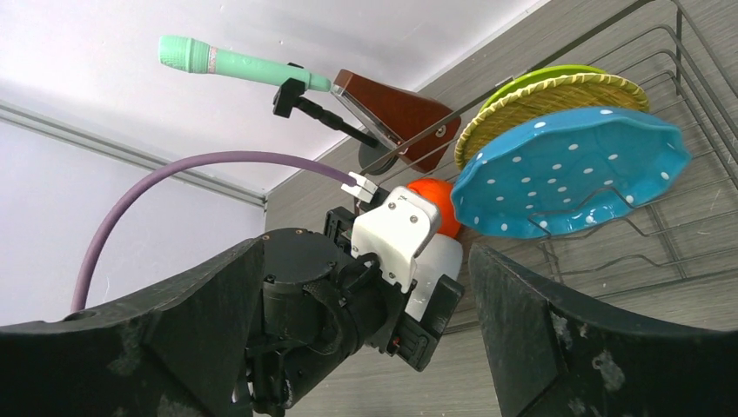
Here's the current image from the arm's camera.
Question: The gripper tips — how far from the blue white-dotted plate near [587, 149]? Use cm.
Answer: 25.6

Question: Is the target, the dish rack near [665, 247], left or right of where the fingers are?
Answer: right

Question: How far ahead of the fingertips, along the gripper's axis, is the lime-green plate near [546, 73]? Use cm.
Answer: 23.0

Question: How far should you strafe to line up with the lime-green plate near [546, 73]? Use cm.
Answer: right 16.2

